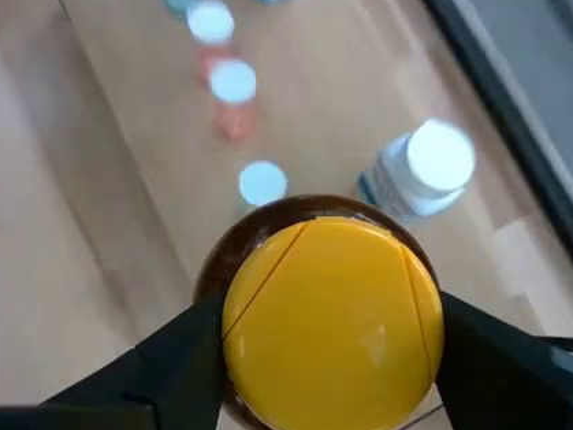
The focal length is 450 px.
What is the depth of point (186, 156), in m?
0.309
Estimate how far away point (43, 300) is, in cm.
32.2
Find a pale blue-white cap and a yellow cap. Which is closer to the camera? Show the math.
Pale blue-white cap: pixel (261, 175), depth ≈ 24.8 cm
Yellow cap: pixel (334, 306), depth ≈ 9.1 cm
Depths: 9.1 < 24.8
Answer: yellow cap
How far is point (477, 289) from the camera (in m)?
0.314
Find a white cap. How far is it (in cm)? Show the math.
Position in the image: (209, 18)
Opposite edges: (188, 22), (234, 22)
Apparent size = 234 − 188 = 46 px
Physical size ≈ 2.7 cm
Depth = focal length × physical size / apparent size = 450 × 2.7 / 46 = 26.4 cm
